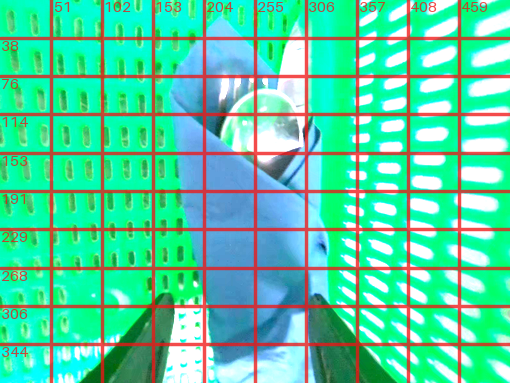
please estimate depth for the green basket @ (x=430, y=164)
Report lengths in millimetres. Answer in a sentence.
The distance from the camera to the green basket @ (x=430, y=164) comes out to 71 mm.

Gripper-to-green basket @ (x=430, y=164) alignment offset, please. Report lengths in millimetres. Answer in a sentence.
Aiming the tool tip at the green basket @ (x=430, y=164) without moving forward requires 63 mm to the right and 61 mm up.

